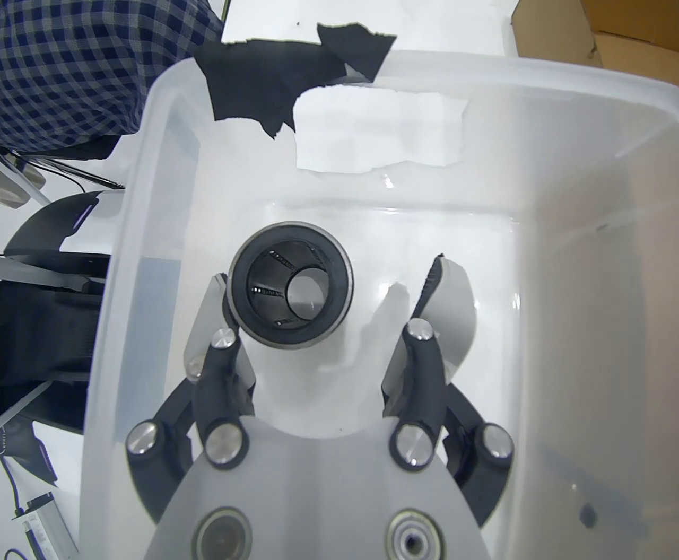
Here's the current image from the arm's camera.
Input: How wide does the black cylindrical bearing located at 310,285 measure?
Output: Around 5.0 centimeters.
